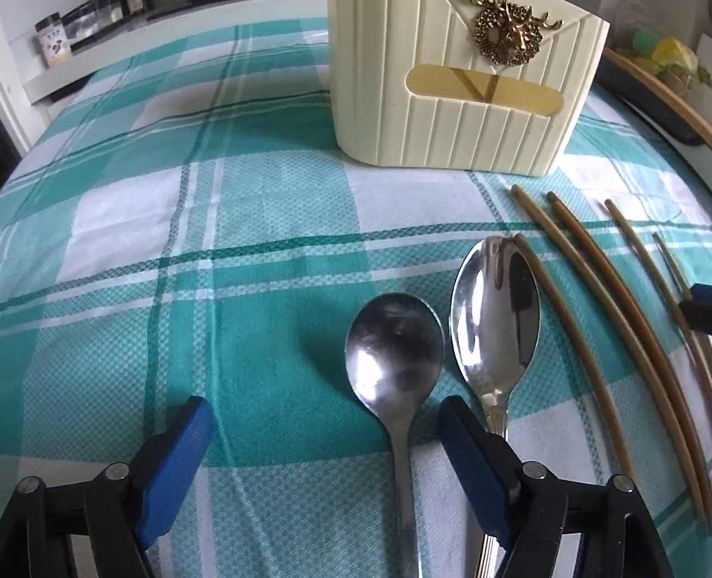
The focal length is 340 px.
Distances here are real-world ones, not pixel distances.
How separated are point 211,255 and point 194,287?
0.063 ft

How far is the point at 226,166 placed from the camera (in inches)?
7.53

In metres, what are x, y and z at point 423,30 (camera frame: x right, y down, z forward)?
(0.035, -0.121, 0.124)

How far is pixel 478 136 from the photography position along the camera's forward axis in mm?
179

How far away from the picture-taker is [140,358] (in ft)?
0.394

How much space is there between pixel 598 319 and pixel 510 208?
0.080 meters

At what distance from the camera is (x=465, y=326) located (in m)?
0.124

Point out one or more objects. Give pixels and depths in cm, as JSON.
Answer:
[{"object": "cream ribbed utensil holder", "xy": [465, 72], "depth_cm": 14.5}]

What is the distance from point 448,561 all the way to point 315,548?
46mm

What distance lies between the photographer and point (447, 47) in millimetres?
132

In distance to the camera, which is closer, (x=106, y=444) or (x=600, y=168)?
(x=106, y=444)

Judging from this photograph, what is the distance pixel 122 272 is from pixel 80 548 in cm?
13.5

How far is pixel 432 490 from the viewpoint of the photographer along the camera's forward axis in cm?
10.0

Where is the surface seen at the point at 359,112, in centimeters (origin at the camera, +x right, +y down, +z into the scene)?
(0.4, -9.7, 16.9)

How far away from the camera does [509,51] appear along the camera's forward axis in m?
0.129

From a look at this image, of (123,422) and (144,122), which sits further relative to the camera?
(144,122)

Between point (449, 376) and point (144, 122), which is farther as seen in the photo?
point (144, 122)

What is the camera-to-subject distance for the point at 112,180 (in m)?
0.188
